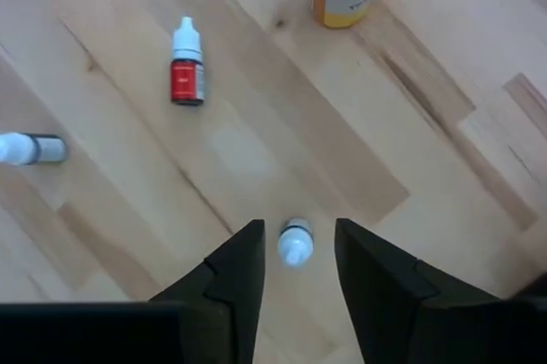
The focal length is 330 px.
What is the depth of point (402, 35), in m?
0.183
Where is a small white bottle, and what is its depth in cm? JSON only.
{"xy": [10, 148], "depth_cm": 17.7}
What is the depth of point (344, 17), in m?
0.180
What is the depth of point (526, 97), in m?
0.177
